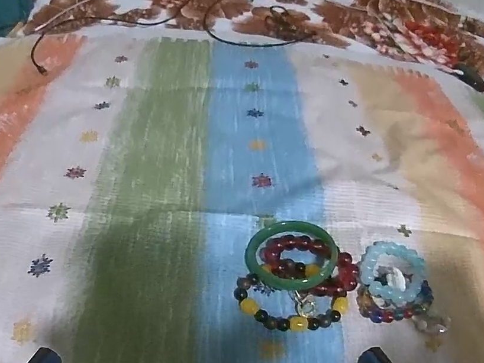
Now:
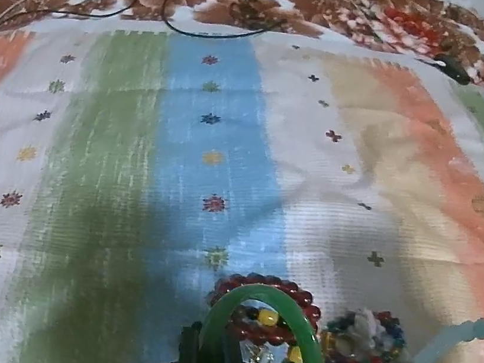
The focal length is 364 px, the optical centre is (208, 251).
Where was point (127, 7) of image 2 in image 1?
[170, 17]
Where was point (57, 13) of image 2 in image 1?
[106, 21]
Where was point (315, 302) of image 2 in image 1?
[354, 262]
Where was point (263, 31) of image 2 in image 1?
[295, 41]
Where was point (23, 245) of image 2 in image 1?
[89, 208]
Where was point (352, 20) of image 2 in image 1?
[376, 33]
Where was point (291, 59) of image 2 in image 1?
[322, 66]
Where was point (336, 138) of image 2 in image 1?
[365, 133]
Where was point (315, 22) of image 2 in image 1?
[342, 34]
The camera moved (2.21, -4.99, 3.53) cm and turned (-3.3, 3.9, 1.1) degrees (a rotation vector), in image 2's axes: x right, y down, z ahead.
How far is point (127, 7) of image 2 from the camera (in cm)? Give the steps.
Same point in image 1: (170, 17)
Lens distortion: too large to triangulate
Depth ≈ 51.0 cm
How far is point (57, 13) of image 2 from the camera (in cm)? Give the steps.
Same point in image 1: (106, 21)
Lens distortion: too large to triangulate
Depth ≈ 48.8 cm
